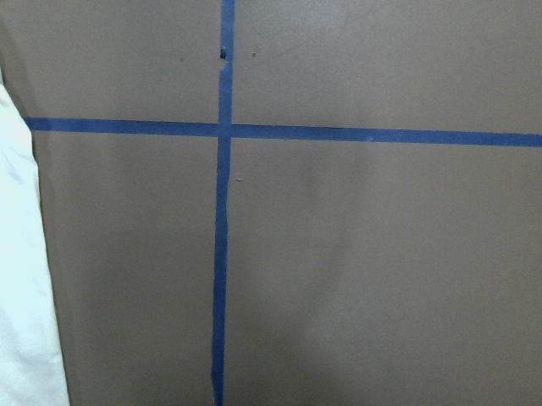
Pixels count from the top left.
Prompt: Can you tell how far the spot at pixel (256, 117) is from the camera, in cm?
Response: ~29.8 cm

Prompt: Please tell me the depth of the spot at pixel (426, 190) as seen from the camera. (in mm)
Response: ~305 mm

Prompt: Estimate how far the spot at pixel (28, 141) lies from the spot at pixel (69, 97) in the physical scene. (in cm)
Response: ~4.4 cm

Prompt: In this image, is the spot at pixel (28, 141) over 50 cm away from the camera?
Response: no

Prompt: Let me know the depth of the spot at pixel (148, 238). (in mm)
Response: ~301 mm

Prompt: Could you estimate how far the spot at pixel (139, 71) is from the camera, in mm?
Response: ~295 mm

